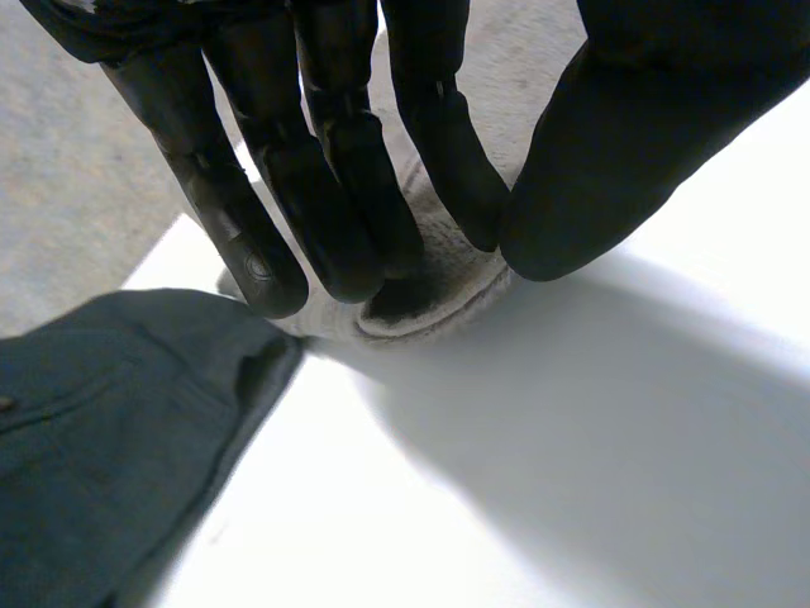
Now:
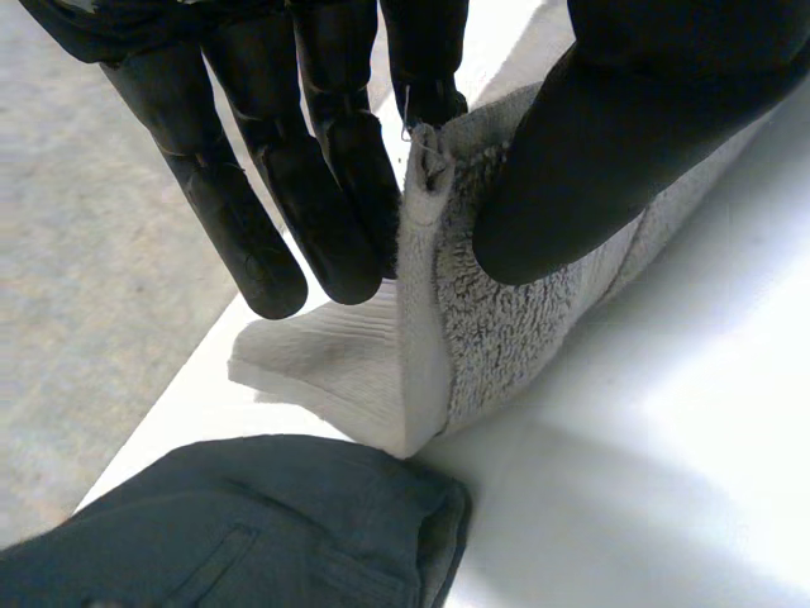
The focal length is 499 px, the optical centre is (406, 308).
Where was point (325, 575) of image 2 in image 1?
[178, 398]
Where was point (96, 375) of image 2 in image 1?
[80, 237]
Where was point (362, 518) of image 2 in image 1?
[212, 357]
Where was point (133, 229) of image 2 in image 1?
[110, 97]
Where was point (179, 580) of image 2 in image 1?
[65, 390]
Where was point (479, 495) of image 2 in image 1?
[308, 348]
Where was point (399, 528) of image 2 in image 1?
[231, 365]
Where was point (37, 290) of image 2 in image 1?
[18, 150]
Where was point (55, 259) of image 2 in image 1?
[33, 120]
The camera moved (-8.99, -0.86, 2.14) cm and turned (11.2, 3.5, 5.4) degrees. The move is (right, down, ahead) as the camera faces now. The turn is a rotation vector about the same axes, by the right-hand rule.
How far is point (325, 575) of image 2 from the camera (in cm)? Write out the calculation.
In image 1: (178, 398)
Lens distortion: small
Corrected for the turn = (178, 398) rotated by (-11.2, -3.5, -5.4) degrees = (139, 534)
Shift in x = 139 - 325 = -186 px
Pixels from centre = 139 - 406 = -267 px
Depth = (focal length * move right - pixels from centre * move ahead) / shift = (499 * (-8.99) - (-267) * 2.14) / (-186) = (-4486.01 - (-571.38)) / (-186) = -3914.63 / (-186) = 21.0 cm
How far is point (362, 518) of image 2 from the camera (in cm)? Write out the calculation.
In image 1: (212, 357)
Lens distortion: small
Corrected for the turn = (212, 357) rotated by (-11.2, -3.5, -5.4) degrees = (177, 483)
Shift in x = 177 - 362 = -185 px
Pixels from centre = 177 - 406 = -229 px
Depth = (focal length * move right - pixels from centre * move ahead) / shift = (499 * (-8.99) - (-229) * 2.14) / (-185) = (-4486.01 - (-490.06)) / (-185) = -3995.95 / (-185) = 21.6 cm
